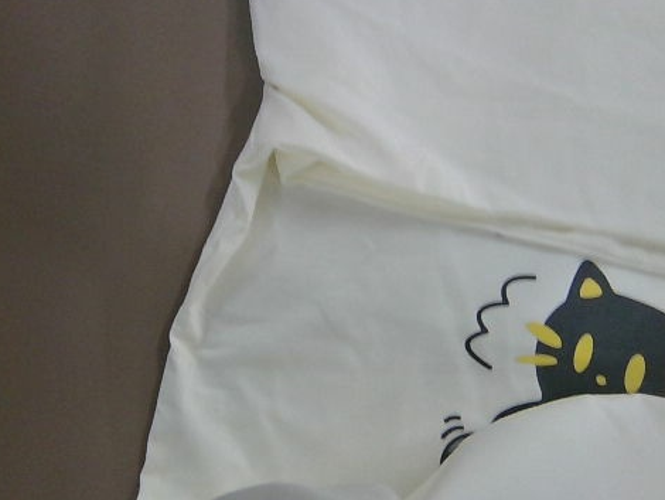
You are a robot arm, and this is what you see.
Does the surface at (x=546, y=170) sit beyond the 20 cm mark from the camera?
Yep
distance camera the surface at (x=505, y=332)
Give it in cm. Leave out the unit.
34.4
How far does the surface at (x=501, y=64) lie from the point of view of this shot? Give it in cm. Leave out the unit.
34.7
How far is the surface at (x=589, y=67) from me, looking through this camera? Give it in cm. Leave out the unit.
35.5
